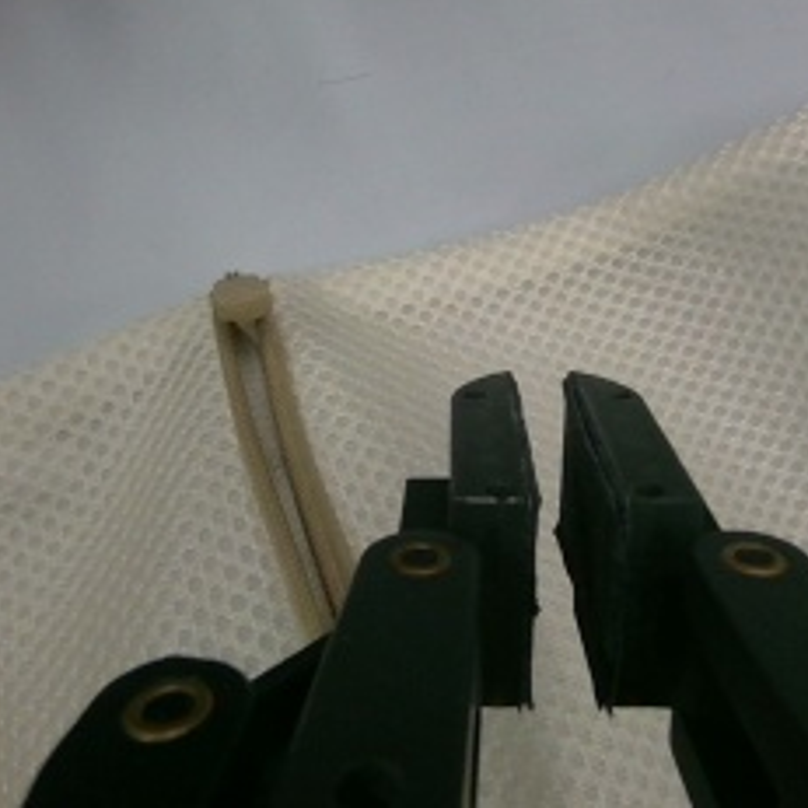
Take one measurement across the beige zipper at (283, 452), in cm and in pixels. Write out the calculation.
Physical size ≈ 1.3 cm
Endpoints: (245, 464), (308, 445)
Size in the image = √((308 − 245)² + (464 − 445)²) = 66 px
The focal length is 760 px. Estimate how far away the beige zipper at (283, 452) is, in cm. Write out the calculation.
Distance from the camera = focal length × physical size / size in the image = 760 × 1.3 / 66 = 15.0 cm
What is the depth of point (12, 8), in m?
0.198
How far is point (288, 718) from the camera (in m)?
0.062
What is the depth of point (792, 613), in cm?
6.1
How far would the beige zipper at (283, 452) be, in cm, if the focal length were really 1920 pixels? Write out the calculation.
Distance from the camera = focal length × physical size / size in the image = 1920 × 1.3 / 66 = 37.8 cm
